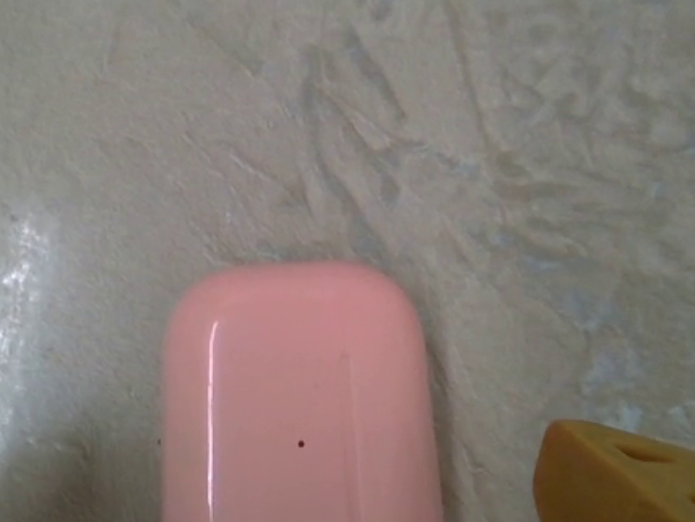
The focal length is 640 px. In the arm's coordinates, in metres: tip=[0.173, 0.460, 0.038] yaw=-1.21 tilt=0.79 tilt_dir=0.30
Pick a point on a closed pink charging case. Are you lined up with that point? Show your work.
Closed pink charging case: at (304, 436)
Where the gripper would land if it went straight down: (259, 449)
Offset right in the image ≈ 0.007 m
Offset up in the image ≈ 0.002 m
Image right, in the arm's axes = (cos(yaw), sin(yaw)) = (cos(-1.21), sin(-1.21)) = (0.353, -0.936)
Image up, in the arm's axes = (-sin(yaw), cos(yaw)) = (0.936, 0.353)
Move = offset right × image right + offset up × image up = 0.007 × (0.353, -0.936) + 0.002 × (0.936, 0.353) = (0.004, -0.006) m
Target = tip + move = (0.173, 0.460) + (0.004, -0.006) = (0.177, 0.454) m
Distance to move = √(0.004² + (-0.006)²) = 0.007 m
Lined up (within 0.02 m)? 0.007 < 0.02, so yes
